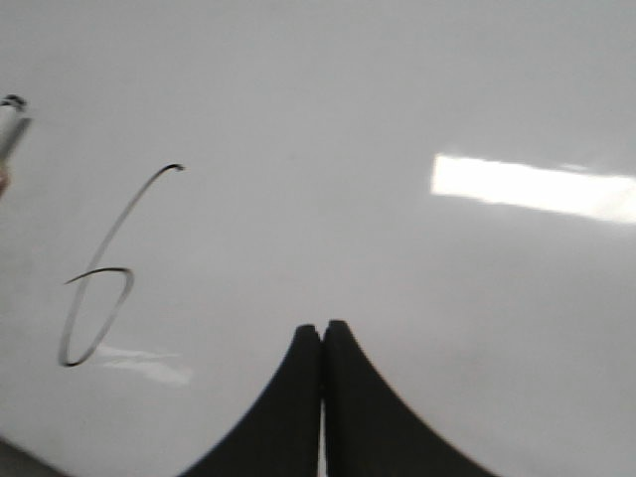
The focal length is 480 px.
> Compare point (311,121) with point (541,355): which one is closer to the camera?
Point (541,355).
